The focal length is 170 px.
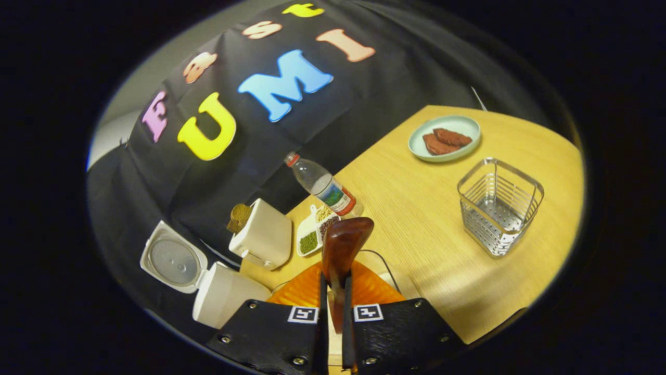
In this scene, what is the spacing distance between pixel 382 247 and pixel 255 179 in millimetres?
632

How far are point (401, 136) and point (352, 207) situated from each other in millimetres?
361

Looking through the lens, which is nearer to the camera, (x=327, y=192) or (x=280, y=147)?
(x=327, y=192)

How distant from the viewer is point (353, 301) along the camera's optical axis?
0.08 meters

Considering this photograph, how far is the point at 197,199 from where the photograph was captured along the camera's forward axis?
67.6 centimetres

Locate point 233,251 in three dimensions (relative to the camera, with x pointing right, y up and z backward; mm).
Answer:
(-280, -195, -377)

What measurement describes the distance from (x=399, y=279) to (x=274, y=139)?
26.71 inches

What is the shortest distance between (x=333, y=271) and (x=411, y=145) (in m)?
0.43

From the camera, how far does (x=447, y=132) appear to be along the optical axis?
12.79 inches

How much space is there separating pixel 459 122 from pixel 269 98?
68.5 centimetres

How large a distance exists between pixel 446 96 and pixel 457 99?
2.16 inches

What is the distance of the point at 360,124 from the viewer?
644mm

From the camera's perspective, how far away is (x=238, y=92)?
521 millimetres

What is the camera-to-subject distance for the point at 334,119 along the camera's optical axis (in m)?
0.63

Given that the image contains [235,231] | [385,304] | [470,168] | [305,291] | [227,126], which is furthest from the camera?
[227,126]

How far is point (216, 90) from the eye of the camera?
0.49m

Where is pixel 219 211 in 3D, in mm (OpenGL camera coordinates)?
(-611, -131, -739)

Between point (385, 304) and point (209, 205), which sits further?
point (209, 205)

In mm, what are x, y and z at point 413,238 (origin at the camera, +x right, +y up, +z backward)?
(139, -96, -257)

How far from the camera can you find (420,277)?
0.20m

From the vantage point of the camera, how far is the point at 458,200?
0.24 m

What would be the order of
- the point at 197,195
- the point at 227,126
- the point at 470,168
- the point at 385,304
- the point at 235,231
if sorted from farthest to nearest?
1. the point at 197,195
2. the point at 227,126
3. the point at 235,231
4. the point at 470,168
5. the point at 385,304

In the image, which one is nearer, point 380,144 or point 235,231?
point 235,231
